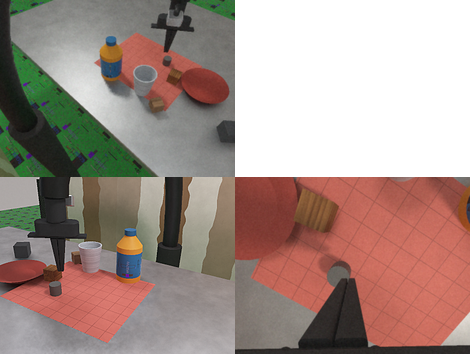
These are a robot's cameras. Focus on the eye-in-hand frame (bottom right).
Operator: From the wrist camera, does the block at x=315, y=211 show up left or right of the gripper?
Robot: Left
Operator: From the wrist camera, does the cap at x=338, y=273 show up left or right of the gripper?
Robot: Left
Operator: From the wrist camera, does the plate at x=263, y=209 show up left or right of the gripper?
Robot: Left
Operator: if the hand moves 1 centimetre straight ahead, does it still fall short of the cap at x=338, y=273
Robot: Yes
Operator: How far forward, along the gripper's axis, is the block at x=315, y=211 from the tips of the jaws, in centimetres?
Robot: 2.8 centimetres
